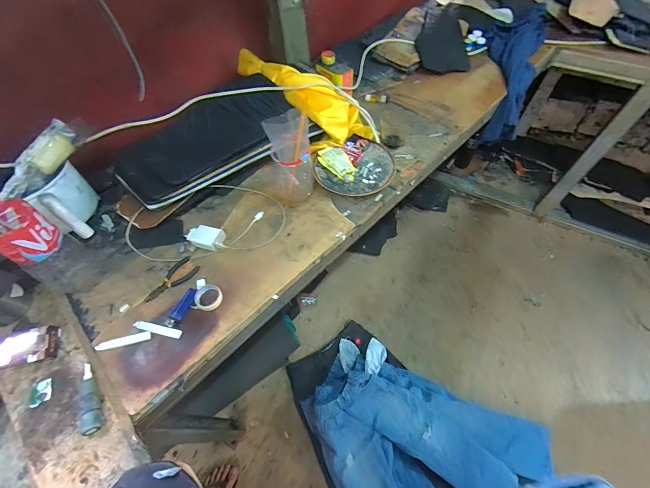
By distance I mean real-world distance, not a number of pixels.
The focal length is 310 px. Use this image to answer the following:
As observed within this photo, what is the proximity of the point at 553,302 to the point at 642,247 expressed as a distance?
58.5cm

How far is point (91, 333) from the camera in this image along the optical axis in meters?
0.562

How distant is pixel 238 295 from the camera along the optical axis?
60.3 centimetres

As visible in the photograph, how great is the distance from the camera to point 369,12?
1209 mm

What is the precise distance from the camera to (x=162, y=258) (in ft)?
2.140

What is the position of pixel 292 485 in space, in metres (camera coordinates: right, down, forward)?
(-0.114, 0.842, 1.070)

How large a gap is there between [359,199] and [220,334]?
0.429 m

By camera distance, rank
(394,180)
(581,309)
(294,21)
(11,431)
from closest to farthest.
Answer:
(11,431) → (394,180) → (294,21) → (581,309)

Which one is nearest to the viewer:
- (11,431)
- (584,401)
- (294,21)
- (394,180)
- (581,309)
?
(11,431)

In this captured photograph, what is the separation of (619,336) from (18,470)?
6.300 ft

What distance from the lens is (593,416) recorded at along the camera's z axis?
1.164 meters

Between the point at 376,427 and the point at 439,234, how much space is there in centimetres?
95.2

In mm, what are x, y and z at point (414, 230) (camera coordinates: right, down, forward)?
(465, -72, 1600)

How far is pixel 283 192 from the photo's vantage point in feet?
2.374

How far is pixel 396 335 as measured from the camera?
135.8cm

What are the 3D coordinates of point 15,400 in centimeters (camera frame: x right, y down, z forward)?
(-49.9, 25.3, 49.4)

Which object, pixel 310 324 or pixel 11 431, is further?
pixel 310 324

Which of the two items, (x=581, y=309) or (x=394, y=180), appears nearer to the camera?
(x=394, y=180)

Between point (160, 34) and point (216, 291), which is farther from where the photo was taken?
point (160, 34)

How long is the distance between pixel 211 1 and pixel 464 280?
4.728ft

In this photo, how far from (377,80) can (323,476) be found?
1357mm

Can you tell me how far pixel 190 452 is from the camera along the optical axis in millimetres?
1100

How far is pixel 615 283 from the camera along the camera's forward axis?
1463mm
